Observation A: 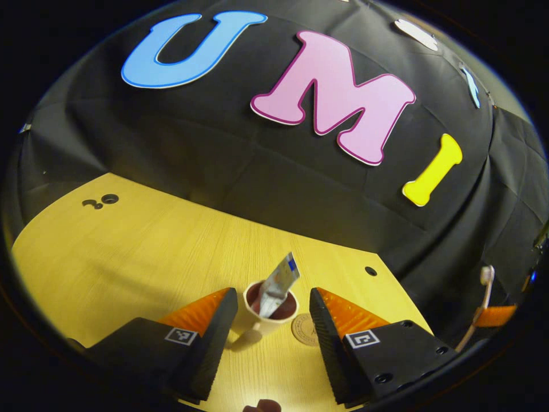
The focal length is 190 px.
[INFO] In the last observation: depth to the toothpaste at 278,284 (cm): 20.8
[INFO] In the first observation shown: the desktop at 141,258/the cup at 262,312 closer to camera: cup
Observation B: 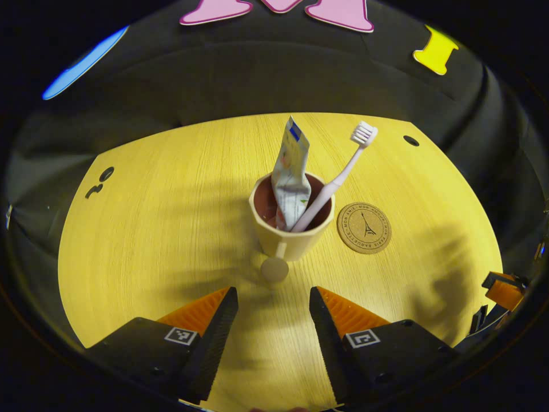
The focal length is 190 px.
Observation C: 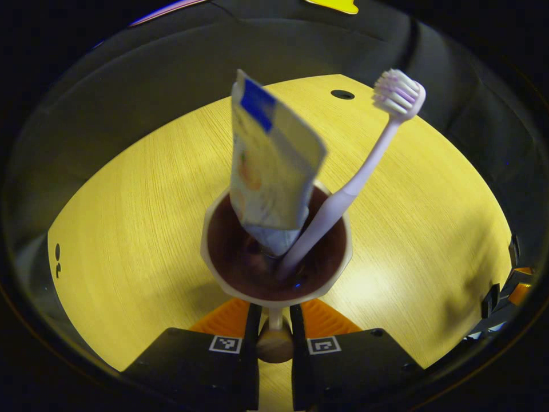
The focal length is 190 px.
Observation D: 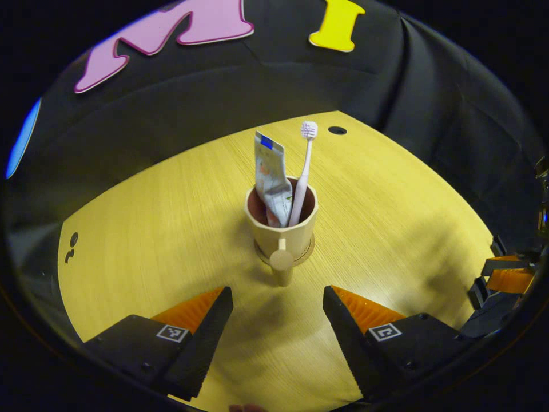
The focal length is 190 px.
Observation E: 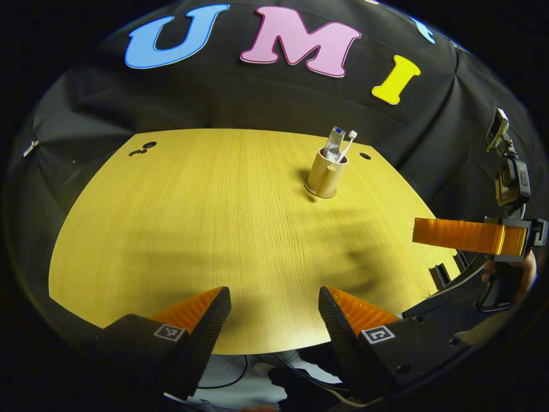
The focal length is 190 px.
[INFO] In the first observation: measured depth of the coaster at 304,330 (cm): 25.3
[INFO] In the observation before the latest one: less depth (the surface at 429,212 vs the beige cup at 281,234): beige cup at 281,234
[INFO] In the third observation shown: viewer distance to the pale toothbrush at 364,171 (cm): 8.6
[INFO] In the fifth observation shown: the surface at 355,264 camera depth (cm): 31.2
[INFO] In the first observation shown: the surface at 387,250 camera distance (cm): 63.7
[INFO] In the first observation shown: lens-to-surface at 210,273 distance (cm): 31.1
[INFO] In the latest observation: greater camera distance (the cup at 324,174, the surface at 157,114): surface at 157,114
